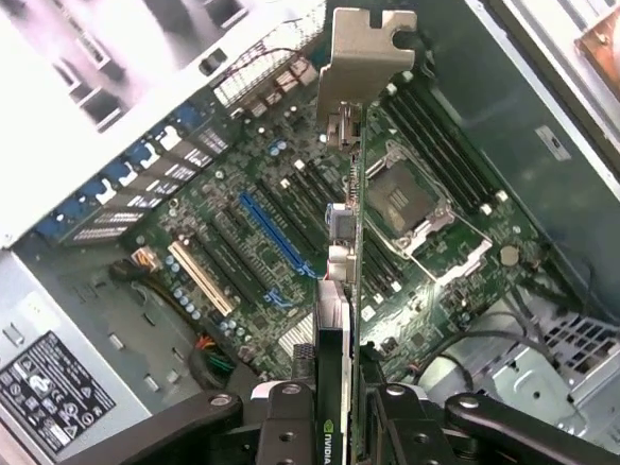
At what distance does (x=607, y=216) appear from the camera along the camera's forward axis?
293mm

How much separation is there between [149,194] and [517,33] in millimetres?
305

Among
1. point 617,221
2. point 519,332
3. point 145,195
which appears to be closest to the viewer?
point 617,221

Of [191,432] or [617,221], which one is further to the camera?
[617,221]

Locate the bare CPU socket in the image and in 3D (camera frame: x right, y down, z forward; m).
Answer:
[407,196], at (0.096, -0.035, 0.410)

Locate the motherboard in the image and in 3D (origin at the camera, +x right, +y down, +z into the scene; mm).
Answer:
(296, 213), at (-13, -18, 410)

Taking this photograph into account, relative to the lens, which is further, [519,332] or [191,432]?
[519,332]

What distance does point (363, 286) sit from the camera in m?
0.412

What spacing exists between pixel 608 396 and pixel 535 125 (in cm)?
23.2

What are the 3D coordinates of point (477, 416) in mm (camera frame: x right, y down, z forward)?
(37, 41, 92)

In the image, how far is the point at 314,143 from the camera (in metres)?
0.409

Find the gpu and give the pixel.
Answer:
(343, 289)

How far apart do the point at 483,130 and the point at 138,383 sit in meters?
0.348

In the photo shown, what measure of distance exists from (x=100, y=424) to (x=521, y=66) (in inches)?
13.92

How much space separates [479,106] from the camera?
356mm

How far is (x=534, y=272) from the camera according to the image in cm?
40.9

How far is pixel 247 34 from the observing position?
25.7 centimetres

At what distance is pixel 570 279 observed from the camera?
426 millimetres

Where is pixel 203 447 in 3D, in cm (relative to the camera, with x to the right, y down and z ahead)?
(-2.3, 4.7, 9.2)

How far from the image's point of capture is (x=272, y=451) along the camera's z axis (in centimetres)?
7.8
